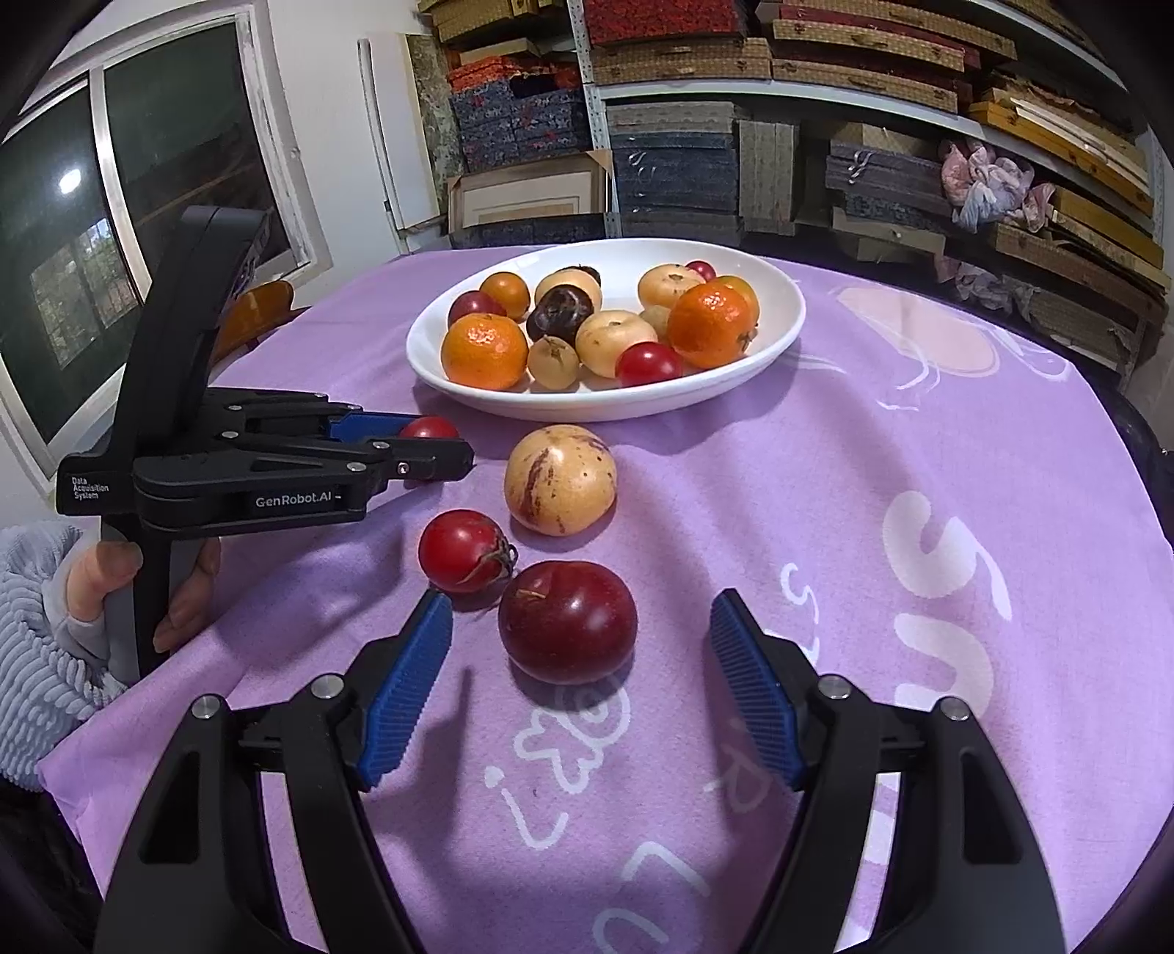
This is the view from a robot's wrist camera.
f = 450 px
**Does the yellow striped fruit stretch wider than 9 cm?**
no

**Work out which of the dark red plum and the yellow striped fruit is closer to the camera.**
the dark red plum

